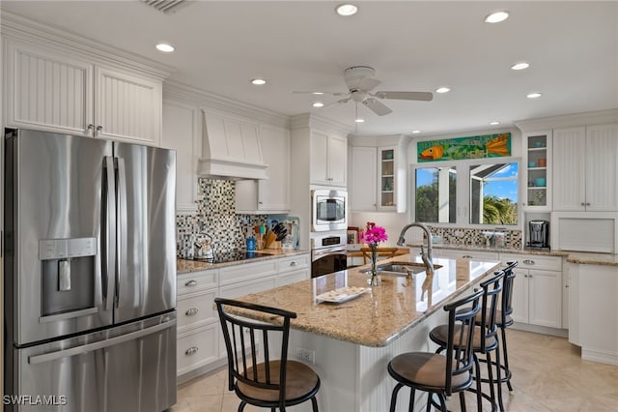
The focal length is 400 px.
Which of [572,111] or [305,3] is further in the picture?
[572,111]

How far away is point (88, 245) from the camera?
233 centimetres

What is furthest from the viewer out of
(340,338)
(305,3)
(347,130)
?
(347,130)

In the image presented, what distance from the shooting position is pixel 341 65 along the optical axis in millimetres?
3012

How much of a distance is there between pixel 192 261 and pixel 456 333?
7.57 ft

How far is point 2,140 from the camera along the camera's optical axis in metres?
2.21

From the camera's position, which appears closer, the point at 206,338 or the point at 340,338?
the point at 340,338

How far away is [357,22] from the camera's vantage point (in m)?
2.34

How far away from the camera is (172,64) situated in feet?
9.97

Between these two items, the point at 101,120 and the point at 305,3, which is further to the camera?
the point at 101,120

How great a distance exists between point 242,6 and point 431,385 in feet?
7.11

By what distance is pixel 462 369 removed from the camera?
6.27 ft

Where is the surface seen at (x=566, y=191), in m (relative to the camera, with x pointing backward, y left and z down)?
(-4.68, -3.05, -0.17)

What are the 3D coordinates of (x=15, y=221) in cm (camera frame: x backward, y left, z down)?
(-210, 156, 8)

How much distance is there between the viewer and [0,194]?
218 cm

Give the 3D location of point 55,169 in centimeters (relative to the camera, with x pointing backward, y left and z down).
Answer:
(-221, 142, -20)

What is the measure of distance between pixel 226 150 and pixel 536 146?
12.5 ft

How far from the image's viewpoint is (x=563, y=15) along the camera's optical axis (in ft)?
7.35

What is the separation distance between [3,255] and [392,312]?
214cm

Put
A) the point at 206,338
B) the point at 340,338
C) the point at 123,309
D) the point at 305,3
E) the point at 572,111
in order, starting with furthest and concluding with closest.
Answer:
the point at 572,111 > the point at 206,338 > the point at 123,309 > the point at 305,3 > the point at 340,338

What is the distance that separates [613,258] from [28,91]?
16.9 ft

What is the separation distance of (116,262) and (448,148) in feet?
16.1

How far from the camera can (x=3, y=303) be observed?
85.8 inches
